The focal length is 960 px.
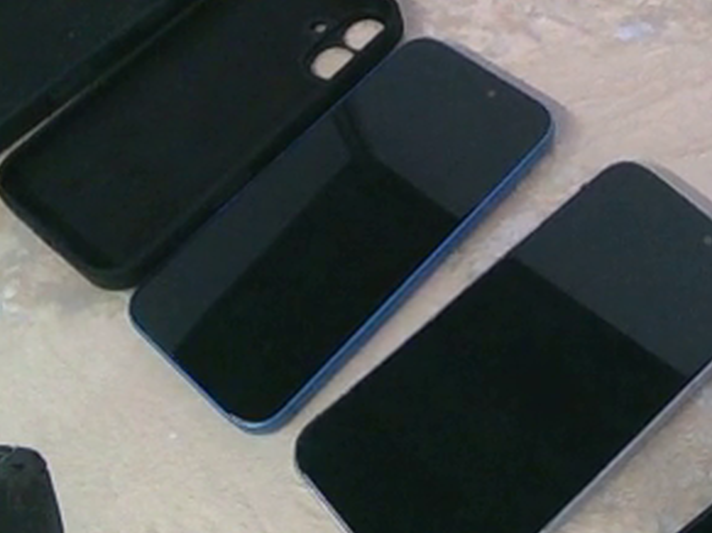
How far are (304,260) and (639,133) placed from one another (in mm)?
124

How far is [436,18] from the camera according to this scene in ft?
1.206

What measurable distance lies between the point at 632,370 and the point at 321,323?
96mm

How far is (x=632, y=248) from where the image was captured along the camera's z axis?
0.294 meters

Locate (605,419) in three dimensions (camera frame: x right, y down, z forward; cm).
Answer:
(7.1, 4.4, 27.2)

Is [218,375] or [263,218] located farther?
[263,218]

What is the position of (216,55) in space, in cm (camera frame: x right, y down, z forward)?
(-5.3, -8.2, 37.2)

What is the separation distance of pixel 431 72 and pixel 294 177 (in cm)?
6.3

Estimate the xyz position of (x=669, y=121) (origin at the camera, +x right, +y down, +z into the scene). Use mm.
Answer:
(110, -51, 325)

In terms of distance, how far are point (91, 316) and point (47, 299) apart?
0.72 inches

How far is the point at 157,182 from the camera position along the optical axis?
348 mm

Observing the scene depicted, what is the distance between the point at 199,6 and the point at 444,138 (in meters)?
0.123

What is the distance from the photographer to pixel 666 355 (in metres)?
0.276

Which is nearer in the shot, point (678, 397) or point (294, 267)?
point (678, 397)

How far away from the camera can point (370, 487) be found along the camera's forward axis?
279 mm

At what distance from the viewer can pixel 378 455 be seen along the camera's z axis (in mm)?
283

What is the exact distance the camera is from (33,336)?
33.4 centimetres

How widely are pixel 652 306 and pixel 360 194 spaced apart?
0.340 feet

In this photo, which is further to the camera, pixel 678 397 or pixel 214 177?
pixel 214 177

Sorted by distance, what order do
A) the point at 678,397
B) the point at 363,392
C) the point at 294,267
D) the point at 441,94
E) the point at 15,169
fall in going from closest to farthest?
the point at 678,397, the point at 363,392, the point at 294,267, the point at 441,94, the point at 15,169

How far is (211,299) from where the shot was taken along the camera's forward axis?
31.9cm

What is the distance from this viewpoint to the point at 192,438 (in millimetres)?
305

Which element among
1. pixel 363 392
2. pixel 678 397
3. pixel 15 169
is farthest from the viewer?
pixel 15 169
